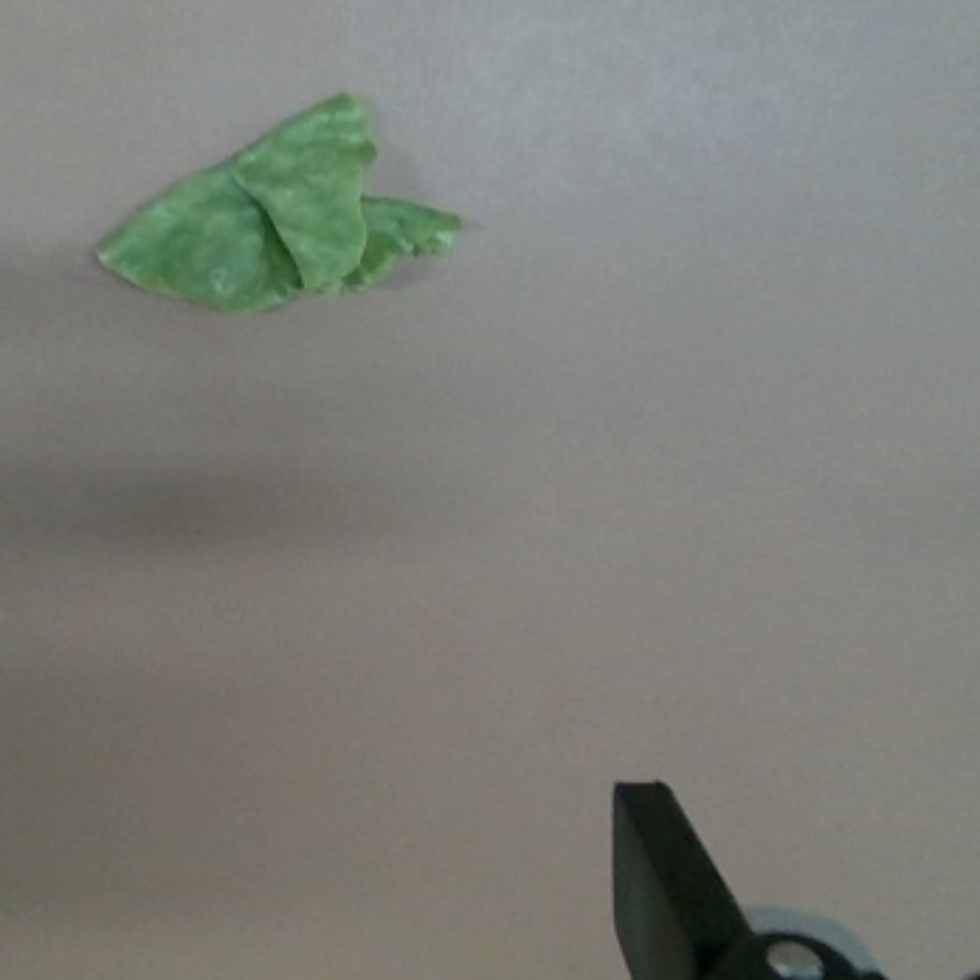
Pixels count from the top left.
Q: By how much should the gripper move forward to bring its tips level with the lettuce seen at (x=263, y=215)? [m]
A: ~0.294 meters
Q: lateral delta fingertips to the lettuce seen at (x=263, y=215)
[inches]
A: left by 1.1 inches
